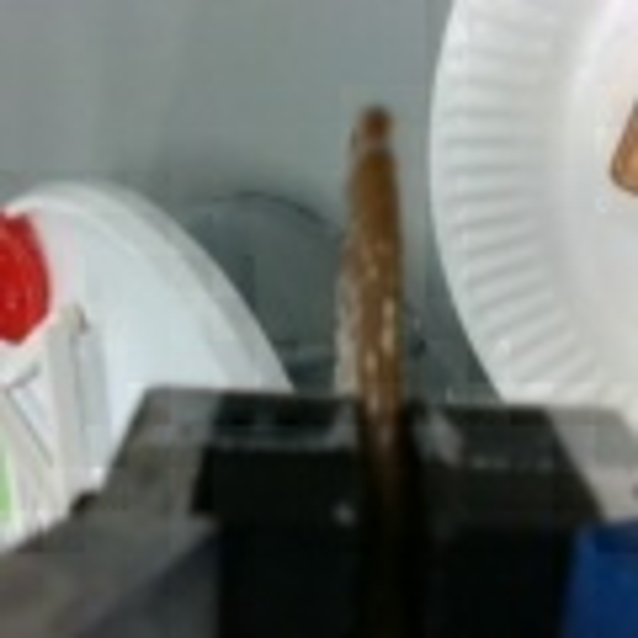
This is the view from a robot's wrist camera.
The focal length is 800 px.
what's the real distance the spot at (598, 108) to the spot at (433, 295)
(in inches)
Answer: 3.5 inches
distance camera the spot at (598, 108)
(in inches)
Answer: 9.4 inches
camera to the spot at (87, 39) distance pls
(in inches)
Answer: 16.5 inches
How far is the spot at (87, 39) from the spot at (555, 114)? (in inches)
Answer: 10.9 inches
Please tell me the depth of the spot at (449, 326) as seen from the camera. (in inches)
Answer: 11.7 inches
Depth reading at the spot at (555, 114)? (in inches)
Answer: 9.6 inches
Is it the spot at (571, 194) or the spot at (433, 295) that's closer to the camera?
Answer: The spot at (571, 194)
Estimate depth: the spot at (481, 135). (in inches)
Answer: 9.9 inches
